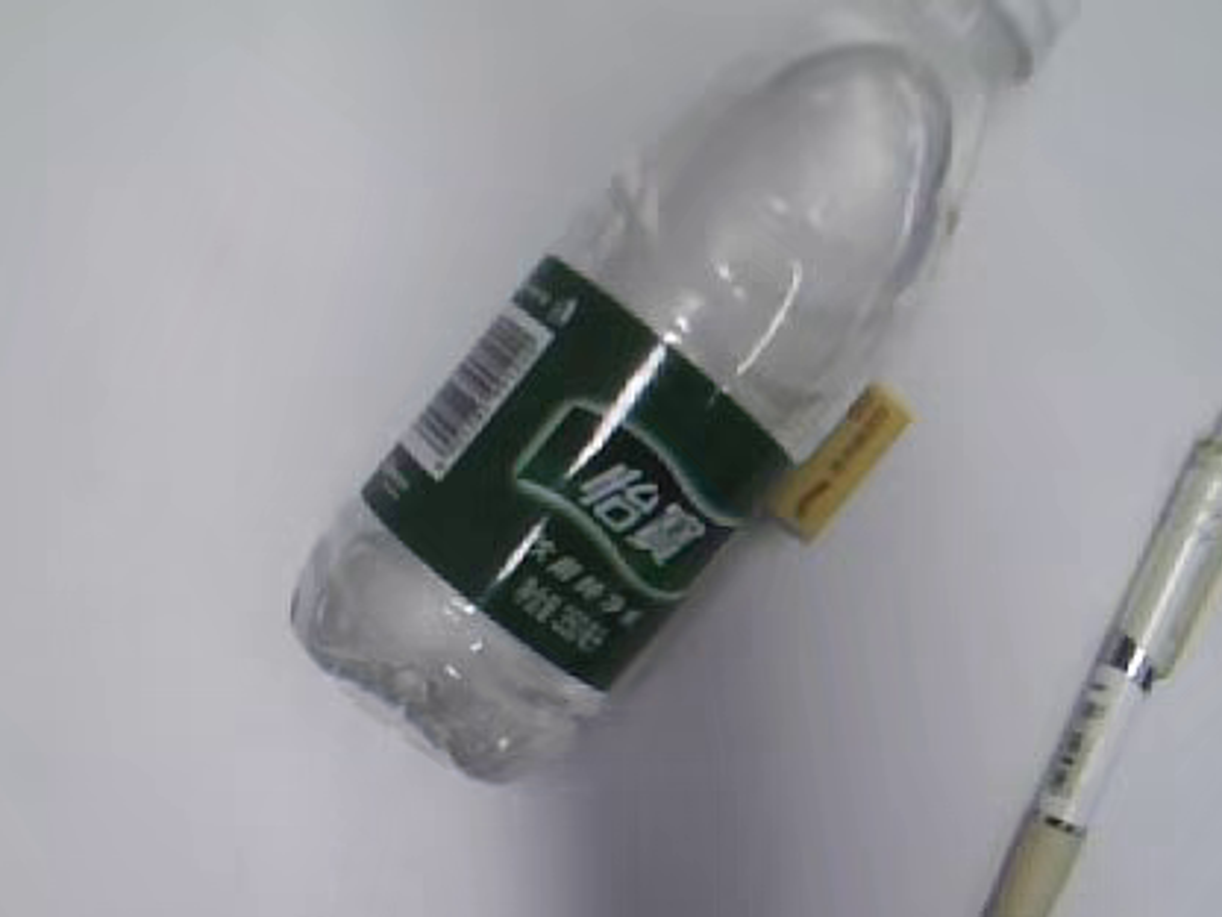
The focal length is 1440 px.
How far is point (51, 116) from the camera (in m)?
0.28
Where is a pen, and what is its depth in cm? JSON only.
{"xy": [1194, 536], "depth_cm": 29.4}
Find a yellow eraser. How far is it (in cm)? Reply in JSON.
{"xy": [818, 486], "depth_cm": 28.6}
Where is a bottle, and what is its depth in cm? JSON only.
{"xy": [700, 330], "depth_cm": 23.6}
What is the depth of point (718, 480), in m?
0.24
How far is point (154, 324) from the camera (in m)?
0.28
